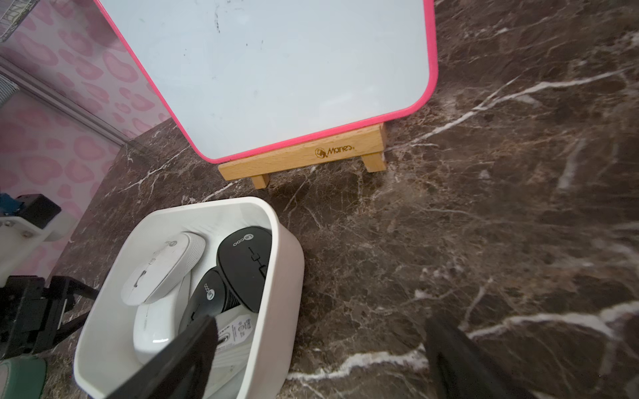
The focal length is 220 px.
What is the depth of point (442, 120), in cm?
22.4
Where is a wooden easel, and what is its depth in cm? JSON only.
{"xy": [362, 143], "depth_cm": 18.7}
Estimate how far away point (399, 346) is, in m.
0.16
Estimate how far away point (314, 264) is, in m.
0.22
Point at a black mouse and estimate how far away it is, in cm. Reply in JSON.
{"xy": [245, 248], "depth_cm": 21.3}
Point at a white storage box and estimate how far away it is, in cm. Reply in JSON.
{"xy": [105, 364], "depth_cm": 22.0}
